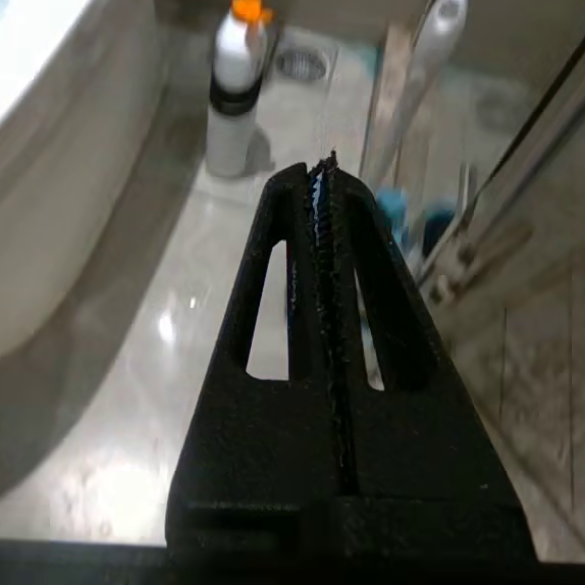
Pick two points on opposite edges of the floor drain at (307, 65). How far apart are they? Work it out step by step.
Actual size ~ 7.9 cm
Edges: (277, 60), (327, 69)
Size in pixels = sqrt((327 - 277)**2 + (69 - 60)**2) = 51 px
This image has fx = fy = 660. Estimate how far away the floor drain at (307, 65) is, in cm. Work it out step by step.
Depth = focal length * actual size / size in pixels = 660 * 7.9 / 51 = 102.2 cm
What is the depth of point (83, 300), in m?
0.784
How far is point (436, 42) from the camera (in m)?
0.458
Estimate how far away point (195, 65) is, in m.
1.006
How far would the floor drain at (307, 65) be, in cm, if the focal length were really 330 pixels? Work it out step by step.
Depth = focal length * actual size / size in pixels = 330 * 7.9 / 51 = 51.1 cm
